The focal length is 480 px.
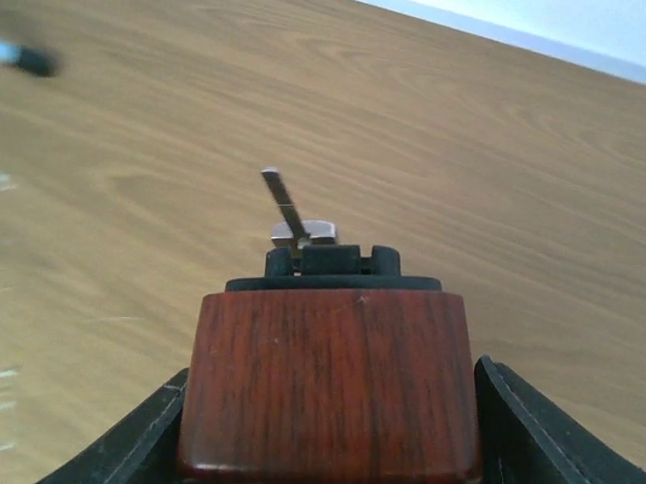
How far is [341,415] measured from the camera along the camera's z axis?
0.233 feet

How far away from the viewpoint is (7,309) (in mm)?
293

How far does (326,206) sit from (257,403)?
23.8 cm

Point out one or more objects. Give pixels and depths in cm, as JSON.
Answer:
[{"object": "metronome", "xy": [330, 386], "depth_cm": 7.3}]

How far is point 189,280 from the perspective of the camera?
0.29 meters

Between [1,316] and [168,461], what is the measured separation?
0.916 feet

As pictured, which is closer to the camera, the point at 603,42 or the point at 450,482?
the point at 450,482

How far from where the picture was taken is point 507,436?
0.240 ft

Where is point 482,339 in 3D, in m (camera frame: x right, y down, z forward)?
(0.089, 0.054, 0.262)

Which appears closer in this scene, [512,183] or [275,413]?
[275,413]

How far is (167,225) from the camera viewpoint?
30.9 centimetres

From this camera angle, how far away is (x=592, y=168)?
301 millimetres

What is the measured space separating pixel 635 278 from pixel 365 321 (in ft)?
0.85

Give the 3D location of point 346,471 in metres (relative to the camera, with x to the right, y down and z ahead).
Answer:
(0.003, 0.032, 0.068)

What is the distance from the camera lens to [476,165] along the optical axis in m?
0.31

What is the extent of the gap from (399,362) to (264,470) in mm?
25

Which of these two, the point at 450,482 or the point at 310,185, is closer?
the point at 450,482

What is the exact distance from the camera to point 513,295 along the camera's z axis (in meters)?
0.27
